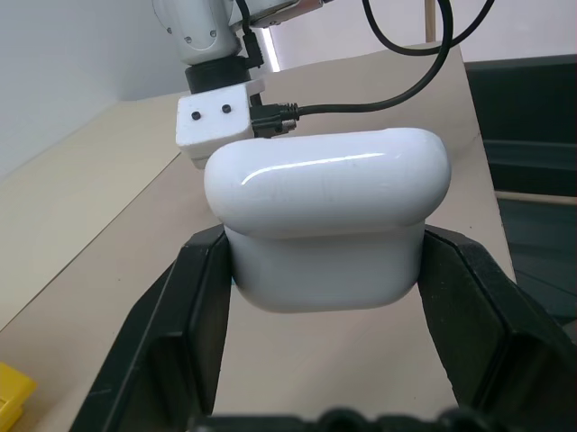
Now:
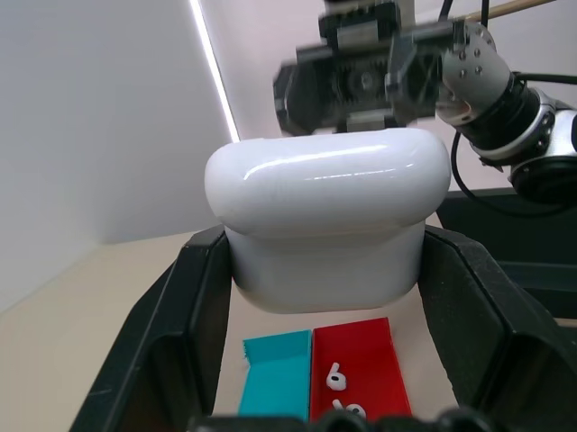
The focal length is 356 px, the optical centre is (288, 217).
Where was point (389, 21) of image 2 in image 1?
out of view
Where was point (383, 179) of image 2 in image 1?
moved
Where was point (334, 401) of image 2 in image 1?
hidden
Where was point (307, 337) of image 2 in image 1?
hidden
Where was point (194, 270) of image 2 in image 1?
on the gripper
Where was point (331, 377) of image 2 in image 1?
hidden
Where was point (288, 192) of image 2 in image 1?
moved
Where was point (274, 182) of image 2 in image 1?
moved
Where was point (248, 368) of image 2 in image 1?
hidden
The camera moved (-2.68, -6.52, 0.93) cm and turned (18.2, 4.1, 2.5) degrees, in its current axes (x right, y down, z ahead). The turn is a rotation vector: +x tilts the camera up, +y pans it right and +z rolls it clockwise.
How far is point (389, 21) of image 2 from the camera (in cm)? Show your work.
Match in image 1: out of view, so can't triangulate
Depth by eye ≈ 15.7 cm
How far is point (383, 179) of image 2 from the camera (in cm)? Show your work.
Match in image 1: it moved, so can't triangulate
Depth by eye ≈ 7.0 cm
